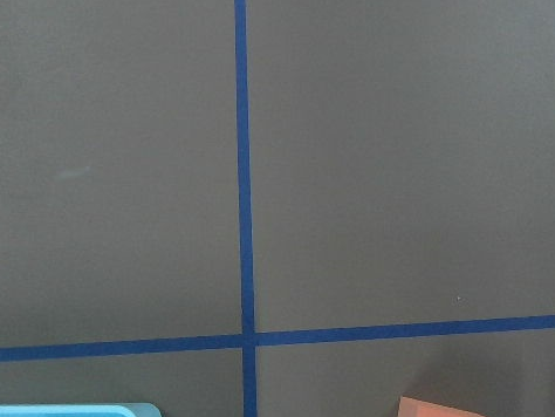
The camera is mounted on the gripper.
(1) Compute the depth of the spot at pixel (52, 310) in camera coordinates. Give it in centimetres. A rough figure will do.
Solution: Close to 44 cm.
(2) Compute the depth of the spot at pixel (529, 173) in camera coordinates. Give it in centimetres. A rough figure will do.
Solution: Close to 46 cm.
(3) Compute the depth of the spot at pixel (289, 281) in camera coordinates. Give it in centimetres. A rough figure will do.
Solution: Close to 44 cm.
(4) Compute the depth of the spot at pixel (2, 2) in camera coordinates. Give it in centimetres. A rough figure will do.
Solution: Close to 50 cm.
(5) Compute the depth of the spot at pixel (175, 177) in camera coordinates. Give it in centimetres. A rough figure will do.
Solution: Close to 46 cm.
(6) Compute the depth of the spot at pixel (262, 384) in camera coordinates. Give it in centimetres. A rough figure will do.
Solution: Close to 42 cm.
